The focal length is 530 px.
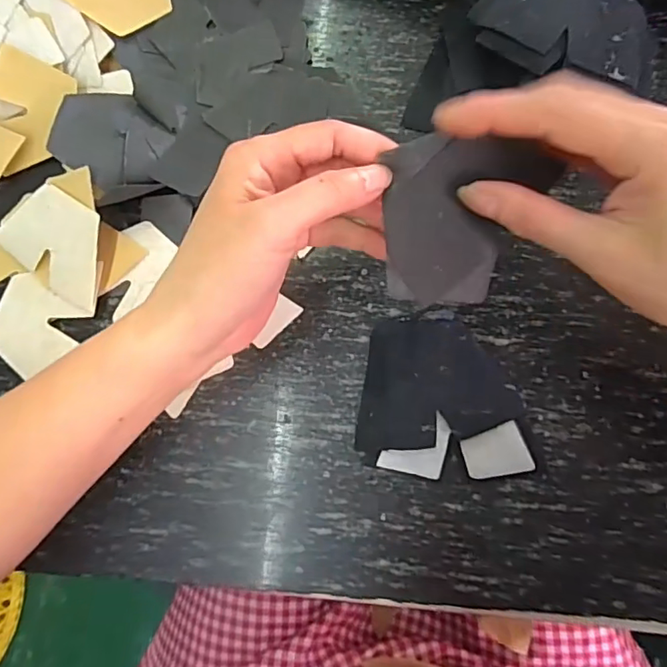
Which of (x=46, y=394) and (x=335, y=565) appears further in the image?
(x=335, y=565)

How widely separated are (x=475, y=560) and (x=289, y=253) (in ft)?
0.674

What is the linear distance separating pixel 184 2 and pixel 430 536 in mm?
368

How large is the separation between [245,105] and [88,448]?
0.721 ft

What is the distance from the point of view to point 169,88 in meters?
0.329

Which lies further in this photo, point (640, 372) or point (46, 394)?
point (640, 372)

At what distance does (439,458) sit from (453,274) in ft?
0.383

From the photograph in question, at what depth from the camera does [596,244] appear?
0.197 meters

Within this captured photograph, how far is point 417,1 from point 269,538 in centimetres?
36.0

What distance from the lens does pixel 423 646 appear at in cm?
41.2

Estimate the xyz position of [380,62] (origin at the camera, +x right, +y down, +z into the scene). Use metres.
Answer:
(0.033, -0.190, 0.344)

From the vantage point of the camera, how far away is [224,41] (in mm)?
335

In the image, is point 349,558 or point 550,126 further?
point 349,558

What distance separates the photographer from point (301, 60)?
33.9 centimetres

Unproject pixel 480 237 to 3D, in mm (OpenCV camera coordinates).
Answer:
(67, -44, 237)

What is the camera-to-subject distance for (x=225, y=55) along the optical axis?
33.3 centimetres

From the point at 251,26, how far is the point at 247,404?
250 mm

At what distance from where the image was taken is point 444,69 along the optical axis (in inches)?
12.66

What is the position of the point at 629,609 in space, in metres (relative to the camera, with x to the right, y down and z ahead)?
(0.153, 0.138, 0.303)

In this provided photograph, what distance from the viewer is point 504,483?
1.023 ft

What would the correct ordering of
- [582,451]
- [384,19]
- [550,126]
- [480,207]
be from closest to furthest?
[550,126]
[480,207]
[582,451]
[384,19]

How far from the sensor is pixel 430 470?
12.28 inches

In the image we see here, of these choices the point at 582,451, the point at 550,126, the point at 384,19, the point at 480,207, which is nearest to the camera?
the point at 550,126
